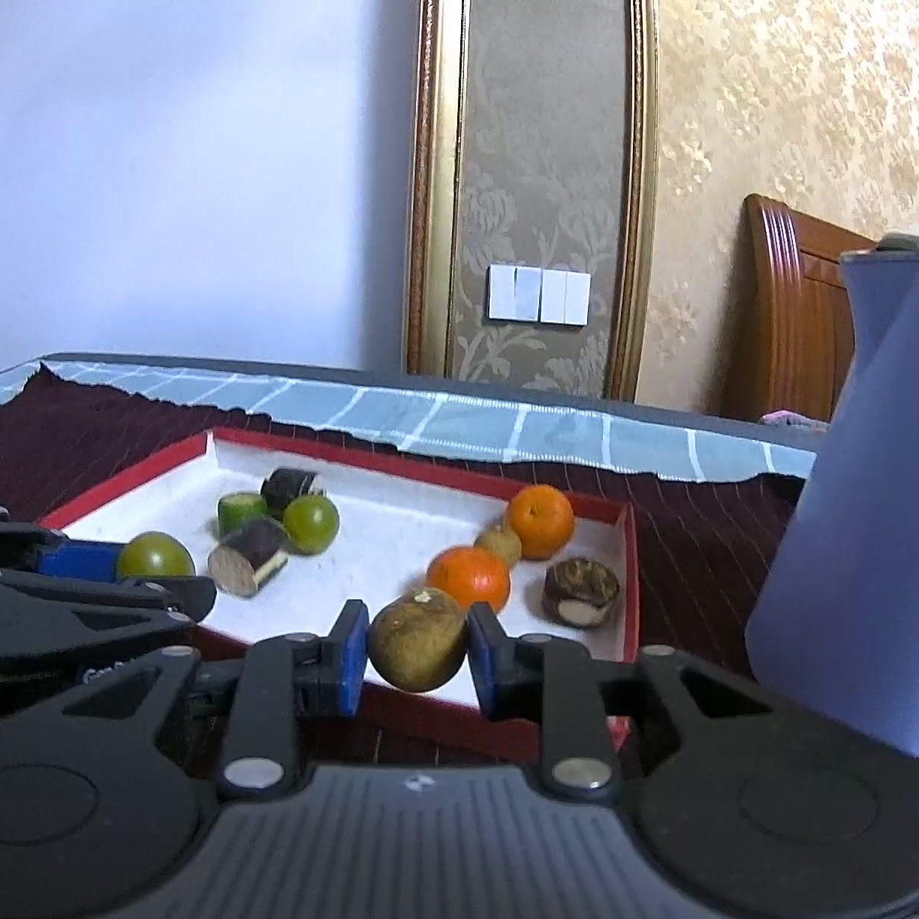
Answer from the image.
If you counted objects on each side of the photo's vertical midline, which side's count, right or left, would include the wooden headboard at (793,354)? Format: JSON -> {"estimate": "right"}
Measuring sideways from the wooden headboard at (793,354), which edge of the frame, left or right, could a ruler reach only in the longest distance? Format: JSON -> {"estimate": "left"}
